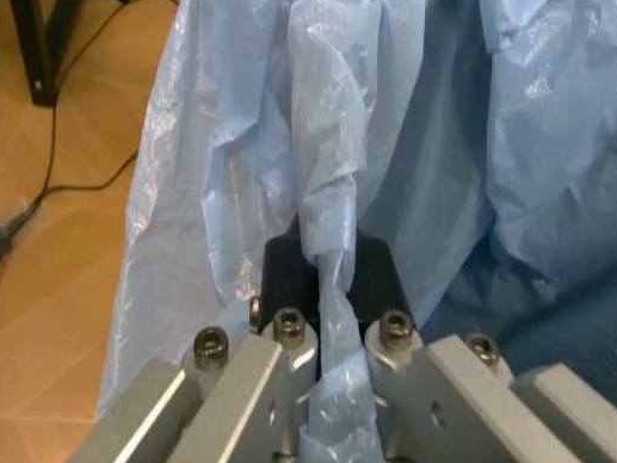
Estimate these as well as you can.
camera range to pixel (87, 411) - 73 centimeters
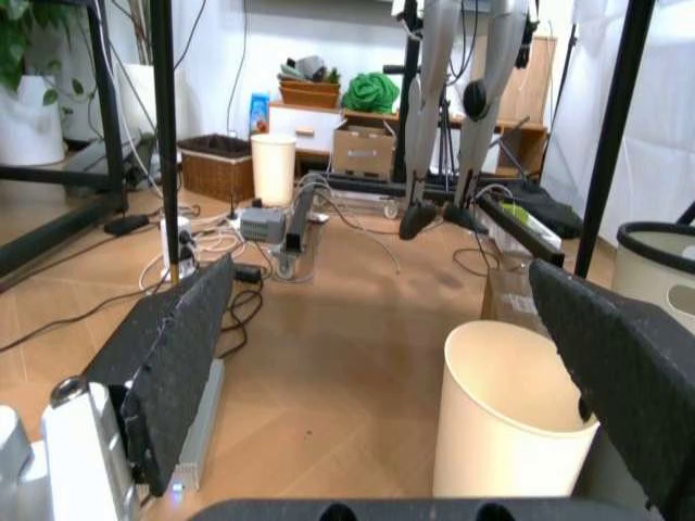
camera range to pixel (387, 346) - 102 centimeters
